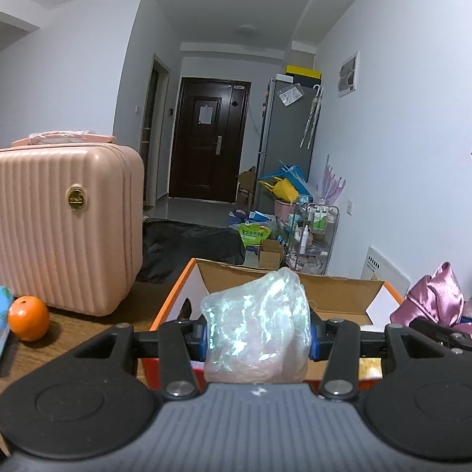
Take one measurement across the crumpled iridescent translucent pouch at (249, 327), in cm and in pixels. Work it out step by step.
True size ≈ 4.4 cm
Edges: (207, 330), (310, 323)
Size in pixels = √((310 - 207)² + (330 - 323)²) = 103 px
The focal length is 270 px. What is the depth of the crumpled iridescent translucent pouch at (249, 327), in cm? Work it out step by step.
Depth = focal length × true size / size in pixels = 270 × 4.4 / 103 = 11.5 cm
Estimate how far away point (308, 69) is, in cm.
255.5
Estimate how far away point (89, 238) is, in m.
0.276
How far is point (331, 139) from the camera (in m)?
2.205
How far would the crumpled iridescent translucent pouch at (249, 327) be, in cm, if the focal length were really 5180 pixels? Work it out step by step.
Depth = focal length × true size / size in pixels = 5180 × 4.4 / 103 = 221.3 cm
